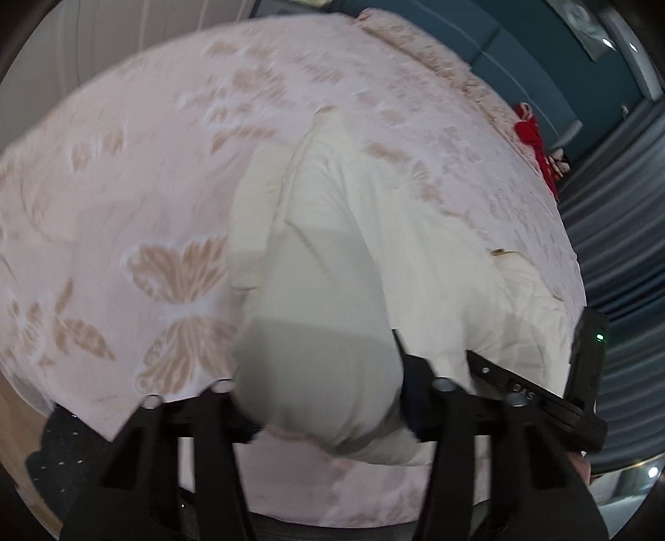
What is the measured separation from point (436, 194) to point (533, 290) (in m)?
0.209

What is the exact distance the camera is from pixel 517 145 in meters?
1.087

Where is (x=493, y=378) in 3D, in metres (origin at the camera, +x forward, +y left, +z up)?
(0.187, -0.149, -0.099)

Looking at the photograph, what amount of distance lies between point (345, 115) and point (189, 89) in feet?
0.766

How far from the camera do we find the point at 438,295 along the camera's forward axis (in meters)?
0.202

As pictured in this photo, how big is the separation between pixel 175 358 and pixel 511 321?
12.91 inches

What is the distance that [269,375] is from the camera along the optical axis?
0.243 ft

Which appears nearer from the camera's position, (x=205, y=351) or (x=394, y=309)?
(x=205, y=351)

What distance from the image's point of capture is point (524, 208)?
612mm

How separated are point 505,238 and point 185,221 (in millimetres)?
532

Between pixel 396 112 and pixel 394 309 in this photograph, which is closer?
pixel 394 309

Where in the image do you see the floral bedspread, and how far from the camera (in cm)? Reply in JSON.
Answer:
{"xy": [125, 208], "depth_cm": 15.0}

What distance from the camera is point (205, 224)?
182 mm

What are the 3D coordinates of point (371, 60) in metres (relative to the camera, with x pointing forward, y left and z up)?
(0.576, -0.120, 0.639)

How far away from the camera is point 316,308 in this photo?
0.089 m

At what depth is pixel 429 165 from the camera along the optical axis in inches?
15.51

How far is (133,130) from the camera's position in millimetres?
175

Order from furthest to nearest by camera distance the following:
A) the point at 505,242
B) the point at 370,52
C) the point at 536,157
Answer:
the point at 536,157, the point at 370,52, the point at 505,242
